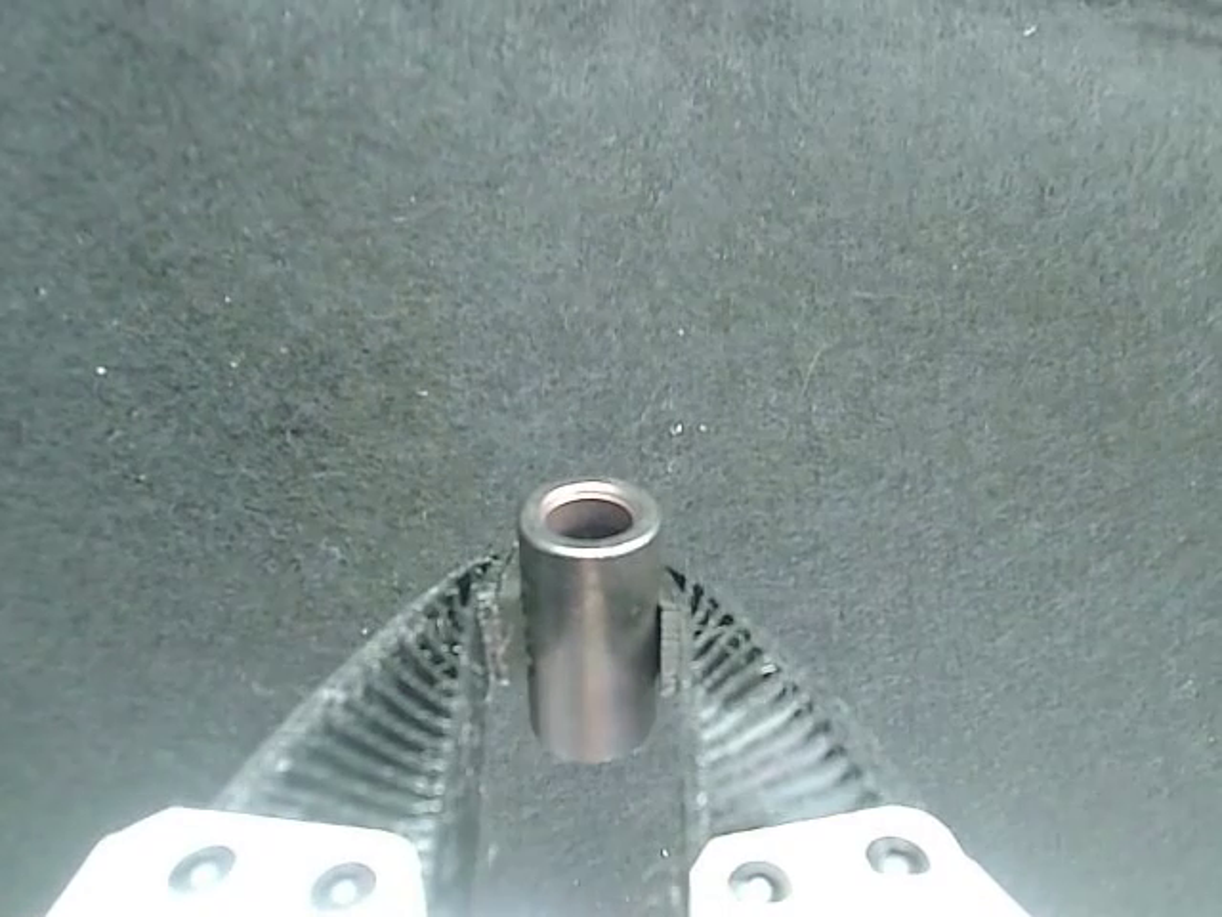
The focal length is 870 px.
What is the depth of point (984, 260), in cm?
19.5
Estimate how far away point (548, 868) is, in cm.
18.4
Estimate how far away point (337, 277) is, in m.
0.162
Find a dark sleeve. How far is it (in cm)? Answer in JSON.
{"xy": [590, 629], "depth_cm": 11.3}
